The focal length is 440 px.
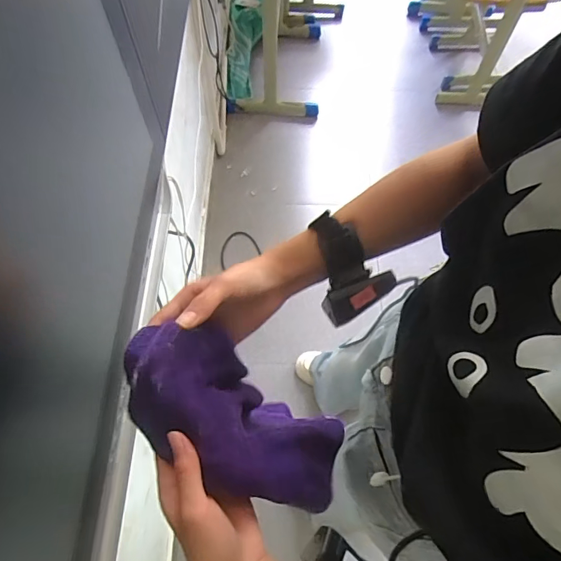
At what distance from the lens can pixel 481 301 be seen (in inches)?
10.13

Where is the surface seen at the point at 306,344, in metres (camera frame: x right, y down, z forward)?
(0.079, 0.196, 1.351)

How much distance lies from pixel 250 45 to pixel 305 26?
34.1 centimetres

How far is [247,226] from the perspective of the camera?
165.4 cm

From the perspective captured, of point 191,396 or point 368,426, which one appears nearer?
point 191,396

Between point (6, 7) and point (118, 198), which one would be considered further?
point (118, 198)

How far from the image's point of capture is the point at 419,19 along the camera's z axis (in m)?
2.21

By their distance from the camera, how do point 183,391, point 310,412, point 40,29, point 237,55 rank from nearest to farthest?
point 183,391, point 40,29, point 310,412, point 237,55

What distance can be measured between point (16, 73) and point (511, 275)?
0.56 metres

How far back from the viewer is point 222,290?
0.35 meters

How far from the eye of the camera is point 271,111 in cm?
179.4

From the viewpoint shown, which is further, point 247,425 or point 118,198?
point 118,198

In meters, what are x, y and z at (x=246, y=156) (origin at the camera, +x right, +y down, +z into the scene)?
(-0.132, -0.488, 1.734)

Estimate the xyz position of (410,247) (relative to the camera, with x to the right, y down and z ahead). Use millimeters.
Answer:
(121, -31, 412)

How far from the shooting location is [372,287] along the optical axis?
405mm

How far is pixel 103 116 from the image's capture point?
577 mm

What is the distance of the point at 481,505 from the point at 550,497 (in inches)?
1.83

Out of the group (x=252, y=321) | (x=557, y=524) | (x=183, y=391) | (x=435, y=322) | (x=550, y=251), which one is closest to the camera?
(x=557, y=524)

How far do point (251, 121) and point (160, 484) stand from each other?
164.9 cm

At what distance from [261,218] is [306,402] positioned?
2.358 ft

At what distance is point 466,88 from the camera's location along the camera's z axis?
1.90 m

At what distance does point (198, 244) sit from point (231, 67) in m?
0.89

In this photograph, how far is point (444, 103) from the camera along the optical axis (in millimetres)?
1899
